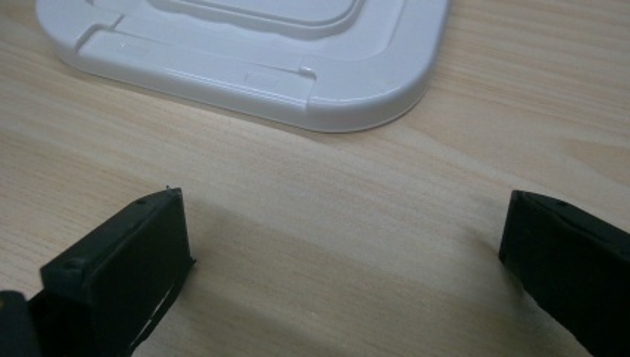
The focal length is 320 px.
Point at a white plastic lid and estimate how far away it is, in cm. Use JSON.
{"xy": [318, 64], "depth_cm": 11.6}
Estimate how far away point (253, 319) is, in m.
0.09
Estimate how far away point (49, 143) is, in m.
0.12
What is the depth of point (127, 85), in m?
0.13
